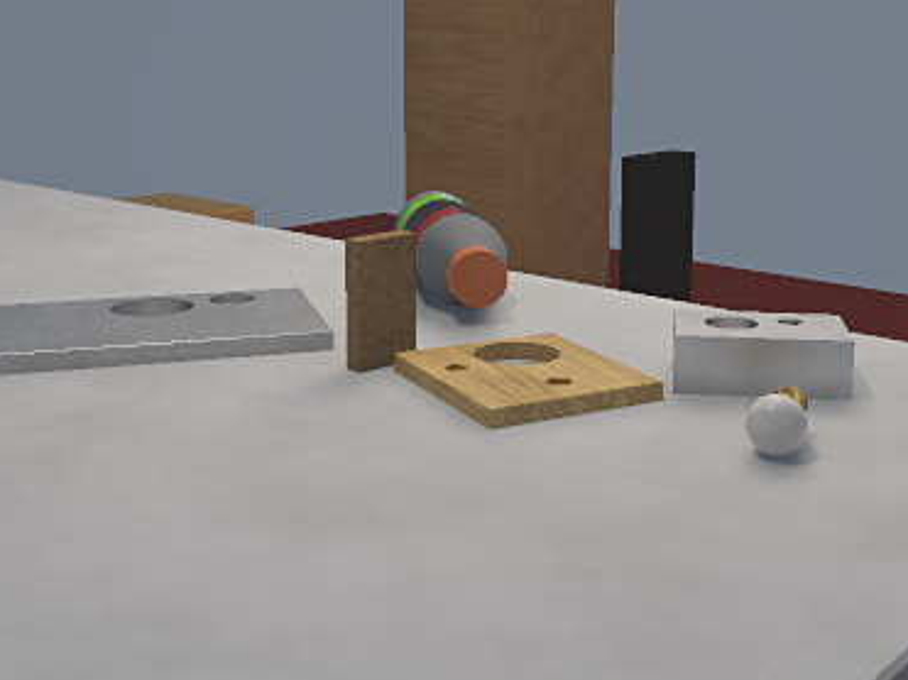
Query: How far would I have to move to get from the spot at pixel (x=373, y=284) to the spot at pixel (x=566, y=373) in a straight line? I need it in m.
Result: about 0.096 m
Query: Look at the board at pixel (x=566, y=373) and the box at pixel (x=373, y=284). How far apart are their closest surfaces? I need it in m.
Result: about 0.007 m
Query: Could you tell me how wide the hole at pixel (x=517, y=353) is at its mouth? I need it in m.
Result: about 0.040 m
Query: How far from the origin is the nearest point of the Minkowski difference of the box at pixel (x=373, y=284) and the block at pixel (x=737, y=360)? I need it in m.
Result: about 0.119 m
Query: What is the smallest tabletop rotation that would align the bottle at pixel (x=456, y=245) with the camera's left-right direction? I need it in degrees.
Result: about 80 deg
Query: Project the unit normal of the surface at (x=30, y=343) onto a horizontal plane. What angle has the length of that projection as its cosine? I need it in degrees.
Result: about 88 deg
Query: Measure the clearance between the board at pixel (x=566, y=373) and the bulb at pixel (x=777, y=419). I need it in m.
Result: about 0.054 m
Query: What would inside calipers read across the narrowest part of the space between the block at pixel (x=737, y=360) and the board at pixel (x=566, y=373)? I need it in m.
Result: about 0.010 m
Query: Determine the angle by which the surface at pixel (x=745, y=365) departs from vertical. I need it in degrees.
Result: about 0 deg
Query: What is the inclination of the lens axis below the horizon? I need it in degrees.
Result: about 15 deg
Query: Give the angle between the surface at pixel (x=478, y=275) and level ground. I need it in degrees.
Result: about 90 deg
